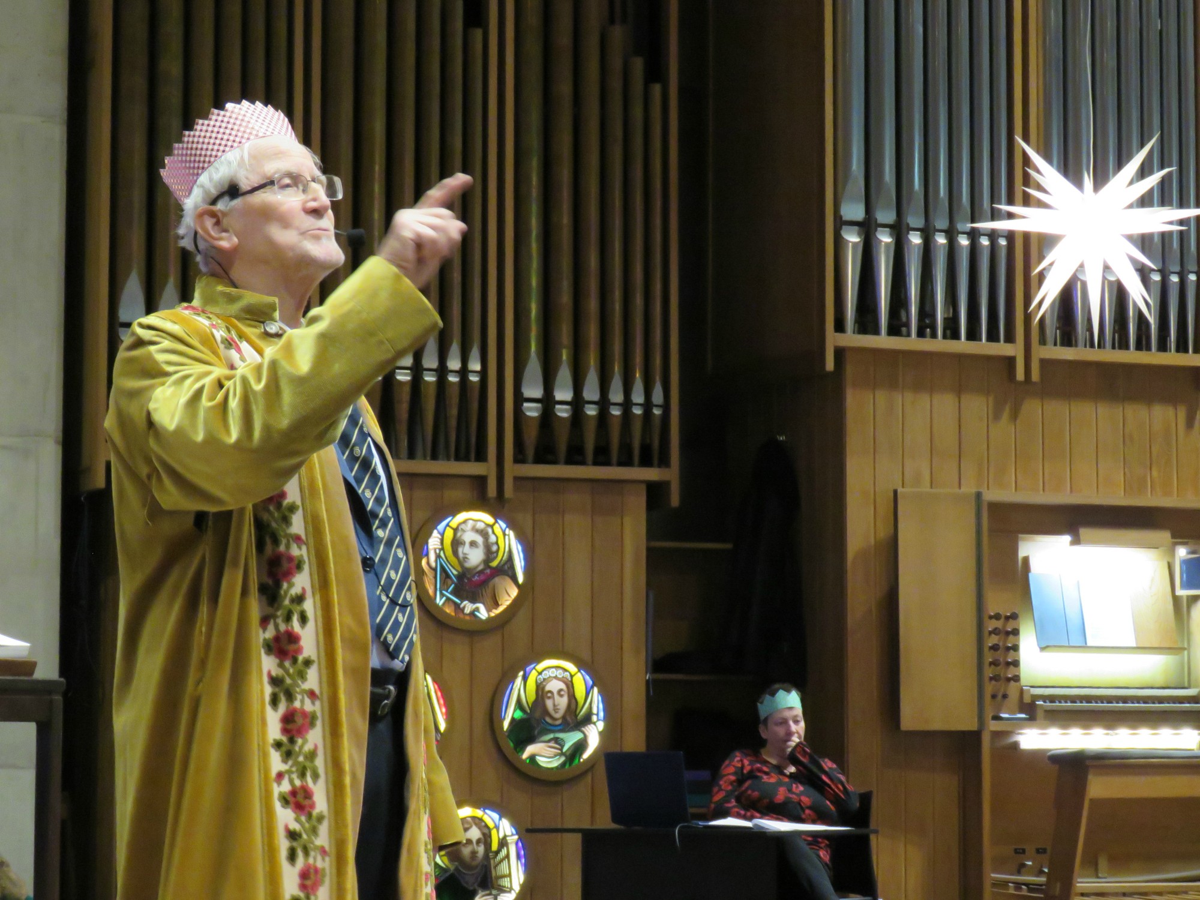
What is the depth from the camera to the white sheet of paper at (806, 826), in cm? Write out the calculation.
Edge pixels: (749, 820), (850, 828)
Physical span across the view ≈ 29.7 cm
Span in the image = √((850 − 749)² + (828 − 820)²) = 101 px
Focal length ≈ 3430 px
Depth = focal length × physical span / span in the image = 3430 × 29.7 / 101 = 1008.6 cm
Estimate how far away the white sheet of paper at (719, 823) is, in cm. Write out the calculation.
Edge pixels: (694, 822), (753, 823)
Physical span across the view ≈ 18.1 cm
Span in the image = √((753 − 694)² + (823 − 822)²) = 59 px
Depth = focal length × physical span / span in the image = 3430 × 18.1 / 59 = 1052.3 cm
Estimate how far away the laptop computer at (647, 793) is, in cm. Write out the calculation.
Edge pixels: (607, 789), (686, 789)
Physical span across the view ≈ 24.1 cm
Span in the image = 686 − 607 = 79 px
Depth = focal length × physical span / span in the image = 3430 × 24.1 / 79 = 1046.4 cm
